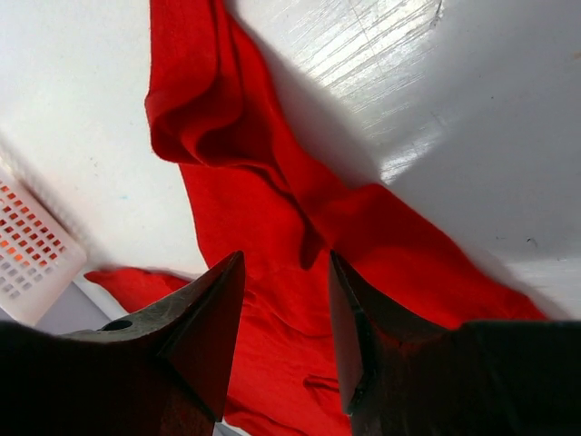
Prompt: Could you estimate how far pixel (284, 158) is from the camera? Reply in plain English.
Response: Relative to the camera, pixel (284, 158) sits at a depth of 5 in.

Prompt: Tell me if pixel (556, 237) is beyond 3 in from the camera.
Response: yes

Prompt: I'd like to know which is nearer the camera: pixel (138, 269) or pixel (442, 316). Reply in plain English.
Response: In the depth comparison of pixel (138, 269) and pixel (442, 316), the closer one is pixel (442, 316).

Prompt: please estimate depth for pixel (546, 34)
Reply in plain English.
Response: The camera sees pixel (546, 34) at a depth of 3 in.

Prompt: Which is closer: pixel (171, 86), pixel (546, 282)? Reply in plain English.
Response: Comparing pixel (171, 86) and pixel (546, 282), the smaller distance from the camera belongs to pixel (546, 282).

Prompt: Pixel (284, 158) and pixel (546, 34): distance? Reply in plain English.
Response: The segment joining pixel (284, 158) and pixel (546, 34) has a length of 3 in.

